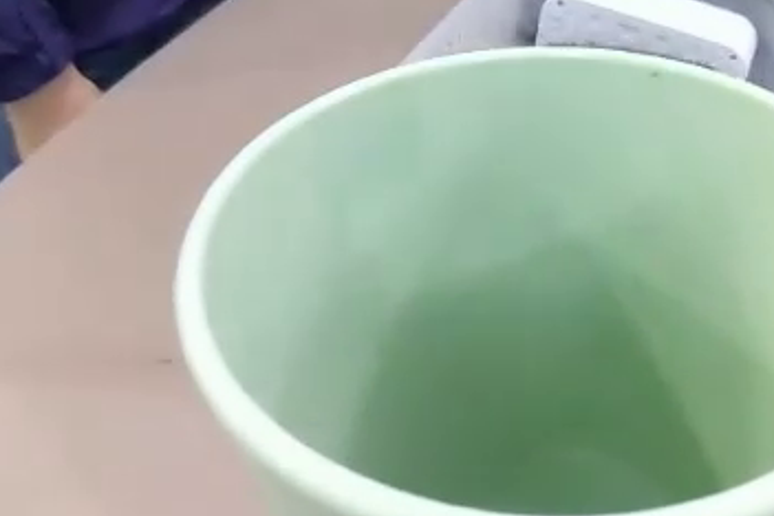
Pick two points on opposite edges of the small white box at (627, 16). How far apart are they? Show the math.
Actual size ≈ 13.2 cm
Endpoints: (546, 3), (755, 37)
Apparent size = √((755 − 546)² + (37 − 3)²) = 212 px
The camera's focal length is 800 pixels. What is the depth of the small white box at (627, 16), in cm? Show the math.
Distance from the camera = focal length × actual size ÷ apparent size = 800 × 13.2 ÷ 212 = 49.8 cm
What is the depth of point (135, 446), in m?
0.304
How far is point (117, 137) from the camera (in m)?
0.442
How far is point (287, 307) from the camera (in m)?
0.107
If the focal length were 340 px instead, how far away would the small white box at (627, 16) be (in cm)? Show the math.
Distance from the camera = focal length × actual size ÷ apparent size = 340 × 13.2 ÷ 212 = 21.2 cm
